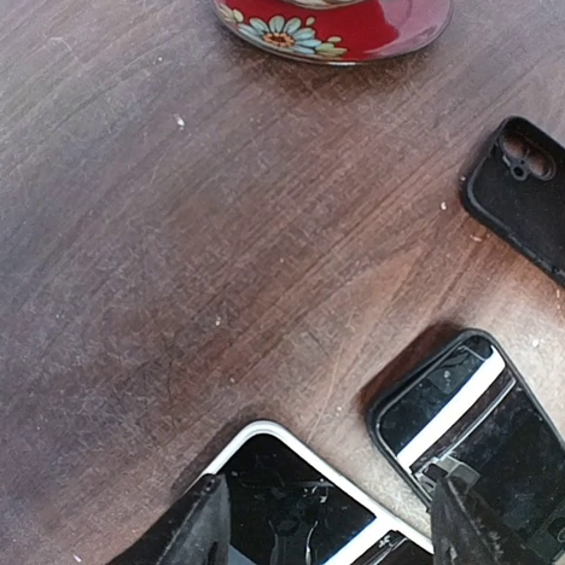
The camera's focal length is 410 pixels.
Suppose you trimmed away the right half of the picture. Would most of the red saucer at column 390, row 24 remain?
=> No.
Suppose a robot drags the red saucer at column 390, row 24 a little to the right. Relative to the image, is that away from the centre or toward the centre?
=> Away from the centre.
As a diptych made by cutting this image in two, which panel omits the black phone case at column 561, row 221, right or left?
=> Left.
